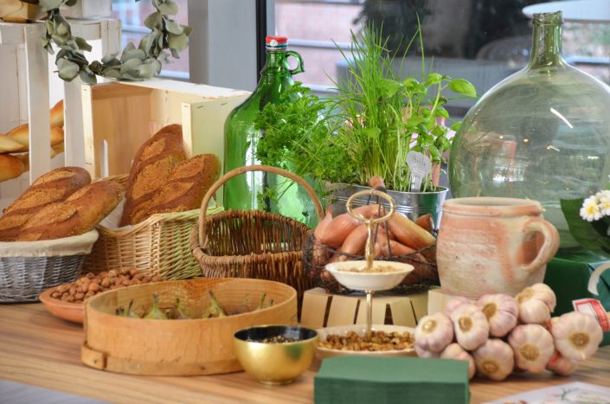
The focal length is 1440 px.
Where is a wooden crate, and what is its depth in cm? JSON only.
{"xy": [149, 115], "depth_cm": 315.1}
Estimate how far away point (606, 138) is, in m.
2.366
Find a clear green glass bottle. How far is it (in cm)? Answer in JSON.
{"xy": [250, 138], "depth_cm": 277.5}
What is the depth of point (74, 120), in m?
3.220
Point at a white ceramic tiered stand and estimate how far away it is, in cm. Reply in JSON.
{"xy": [364, 270], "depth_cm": 216.5}
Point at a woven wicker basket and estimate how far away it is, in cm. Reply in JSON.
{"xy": [149, 244], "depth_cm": 264.8}
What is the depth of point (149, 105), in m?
3.144
